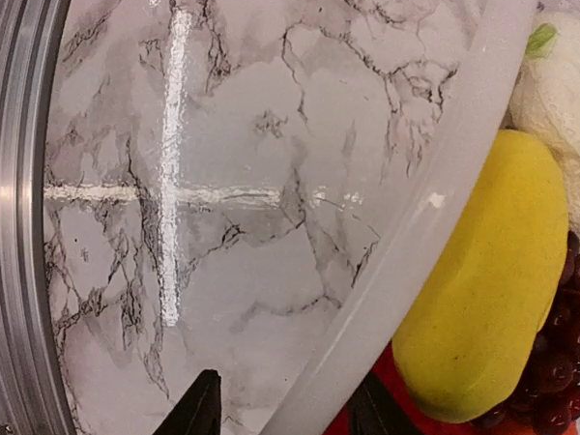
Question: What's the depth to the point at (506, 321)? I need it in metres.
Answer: The point at (506, 321) sits about 0.093 m away.

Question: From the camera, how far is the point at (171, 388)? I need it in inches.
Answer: Its depth is about 7.1 in.

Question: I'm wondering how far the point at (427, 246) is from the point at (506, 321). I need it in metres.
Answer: 0.047 m or so.

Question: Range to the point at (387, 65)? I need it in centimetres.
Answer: 16.5 cm, roughly.

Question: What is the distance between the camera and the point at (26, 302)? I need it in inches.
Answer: It's about 7.0 in away.

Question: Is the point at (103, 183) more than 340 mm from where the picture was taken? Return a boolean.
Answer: false

